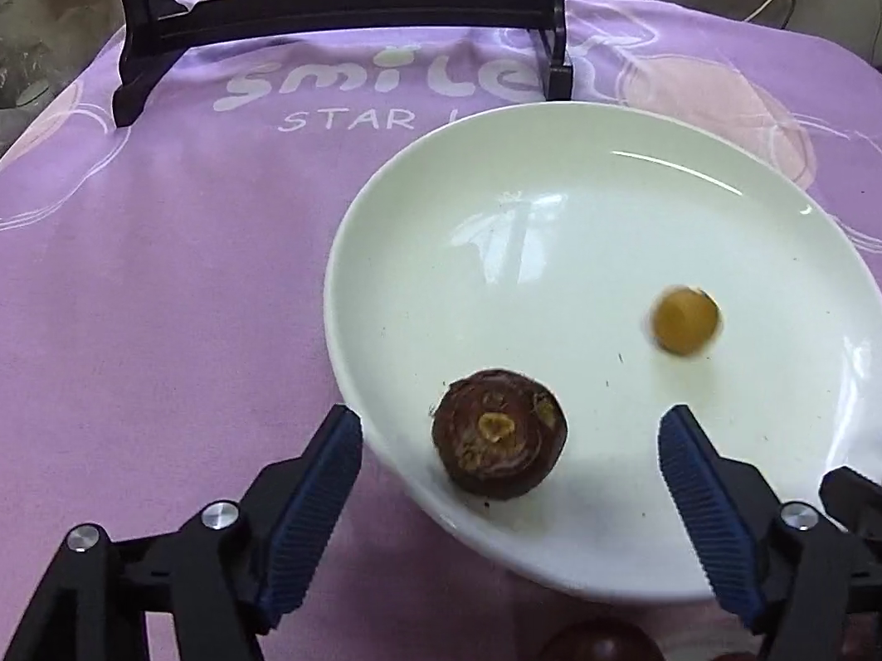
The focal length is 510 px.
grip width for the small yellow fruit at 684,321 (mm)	29
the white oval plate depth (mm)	241
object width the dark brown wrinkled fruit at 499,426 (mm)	41
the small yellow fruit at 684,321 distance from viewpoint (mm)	196
